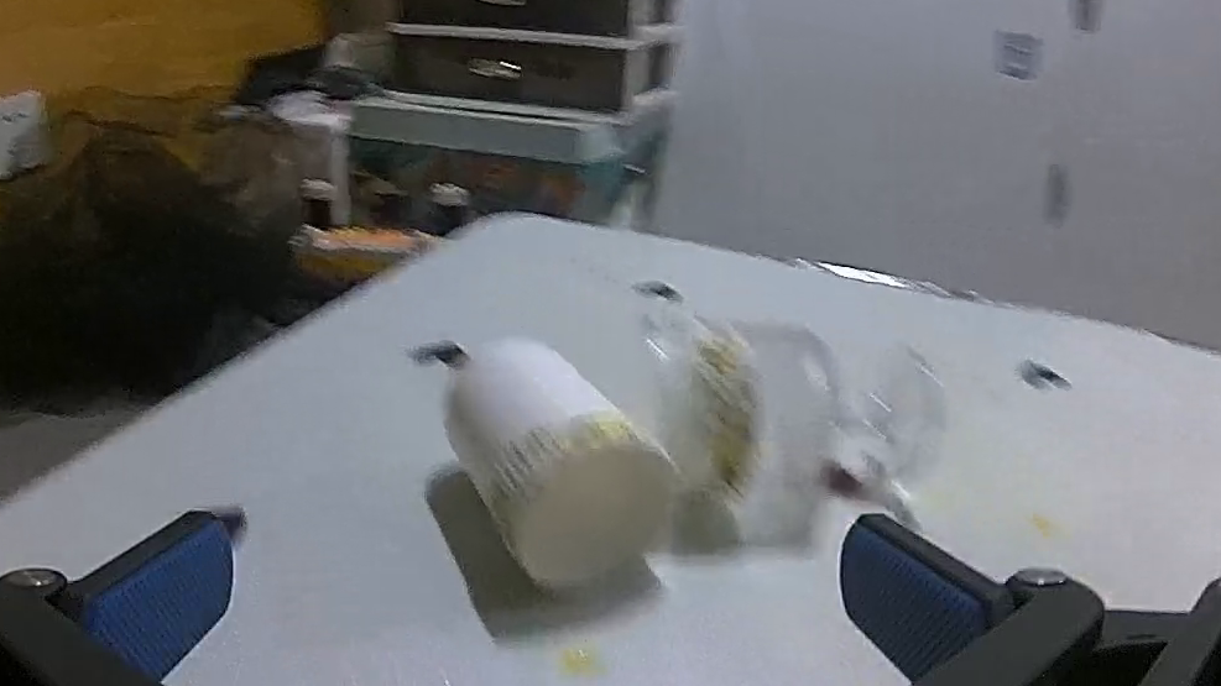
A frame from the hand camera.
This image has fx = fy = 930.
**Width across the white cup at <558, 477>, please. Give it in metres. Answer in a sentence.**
The real width of the white cup at <558, 477> is roughly 0.057 metres.

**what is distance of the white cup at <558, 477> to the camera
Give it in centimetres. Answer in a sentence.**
The white cup at <558, 477> lies at roughly 29.2 centimetres from the camera.

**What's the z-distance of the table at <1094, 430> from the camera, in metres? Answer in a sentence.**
The estimated depth of the table at <1094, 430> from the camera is 0.416 metres.

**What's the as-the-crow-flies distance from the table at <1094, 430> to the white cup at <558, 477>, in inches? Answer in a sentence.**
From the table at <1094, 430> to the white cup at <558, 477> it is 12.2 inches.

